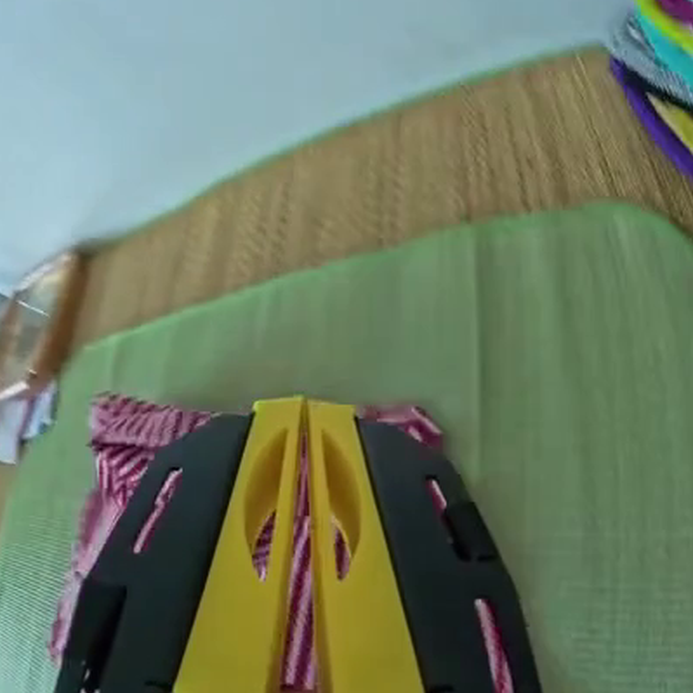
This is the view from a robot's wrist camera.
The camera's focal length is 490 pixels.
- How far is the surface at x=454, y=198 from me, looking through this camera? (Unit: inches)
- 25.5 in
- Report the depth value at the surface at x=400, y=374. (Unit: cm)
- 56.2 cm
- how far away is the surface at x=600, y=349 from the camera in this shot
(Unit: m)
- 0.458 m
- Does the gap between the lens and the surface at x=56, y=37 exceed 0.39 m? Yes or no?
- yes
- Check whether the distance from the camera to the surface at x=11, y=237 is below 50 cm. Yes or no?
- no
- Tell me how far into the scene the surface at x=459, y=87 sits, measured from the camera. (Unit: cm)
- 74.4 cm
